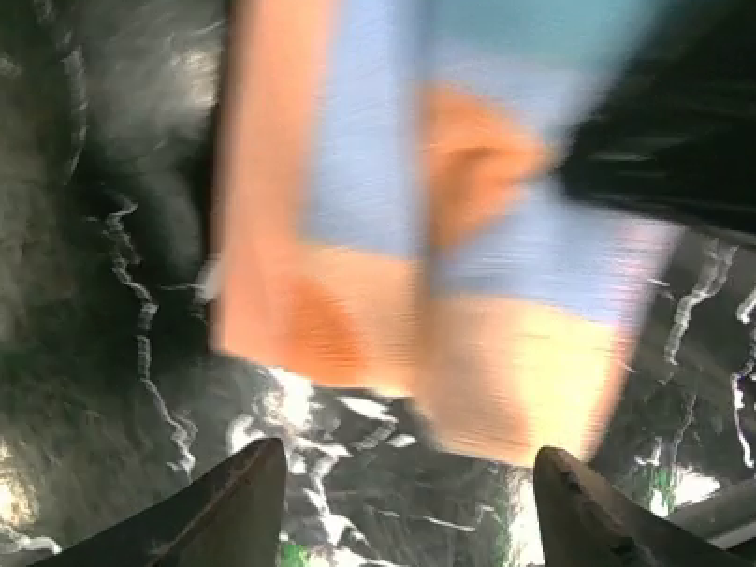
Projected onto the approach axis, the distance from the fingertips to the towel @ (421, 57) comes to 5.4 centimeters.
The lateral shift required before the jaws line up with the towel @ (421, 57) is 0.2 centimeters right.
